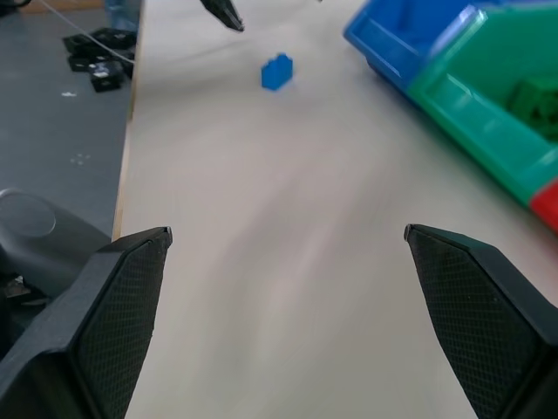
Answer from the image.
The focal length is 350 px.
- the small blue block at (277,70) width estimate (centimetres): 2.3
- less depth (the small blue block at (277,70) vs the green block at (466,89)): green block
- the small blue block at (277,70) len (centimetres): 3.6
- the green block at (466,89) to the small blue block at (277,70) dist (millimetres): 148
